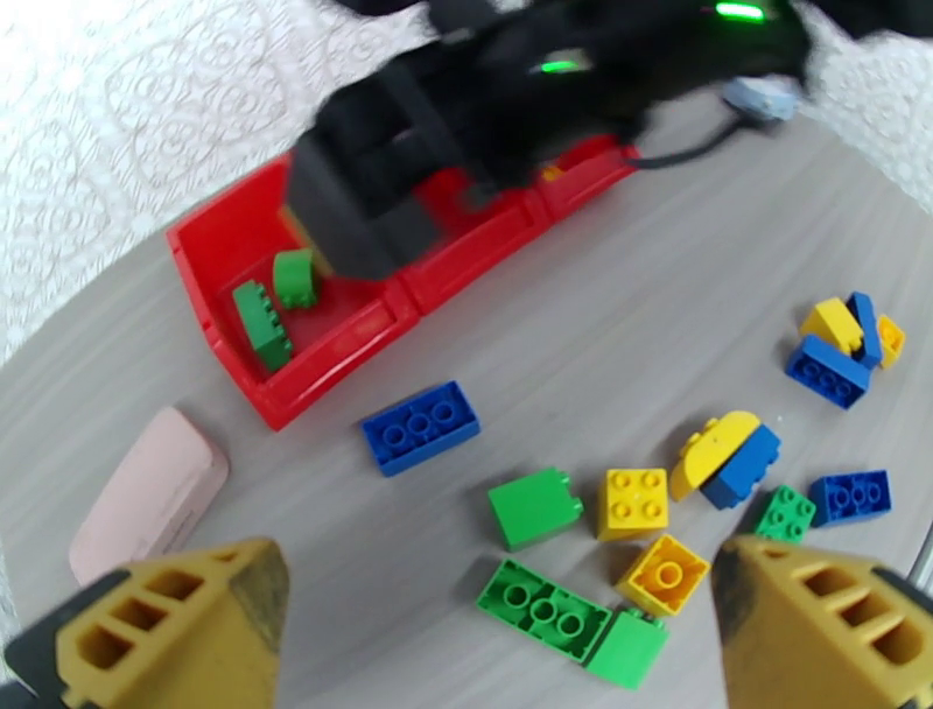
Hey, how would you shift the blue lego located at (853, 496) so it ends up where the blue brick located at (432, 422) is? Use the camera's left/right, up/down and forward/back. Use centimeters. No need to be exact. left 27 centimetres, up 5 centimetres, forward 6 centimetres
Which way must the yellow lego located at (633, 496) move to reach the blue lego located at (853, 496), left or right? right
